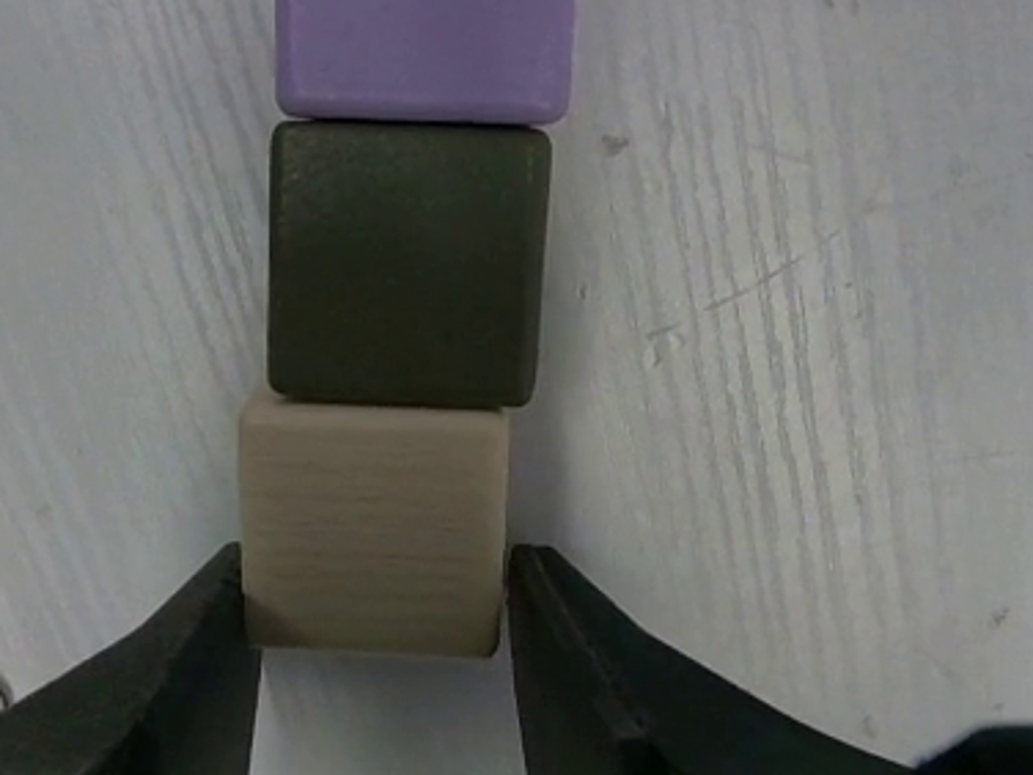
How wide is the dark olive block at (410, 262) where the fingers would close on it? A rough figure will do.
3 cm

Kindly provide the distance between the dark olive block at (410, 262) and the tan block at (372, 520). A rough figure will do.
3 cm

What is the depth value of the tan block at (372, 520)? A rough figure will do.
12 cm

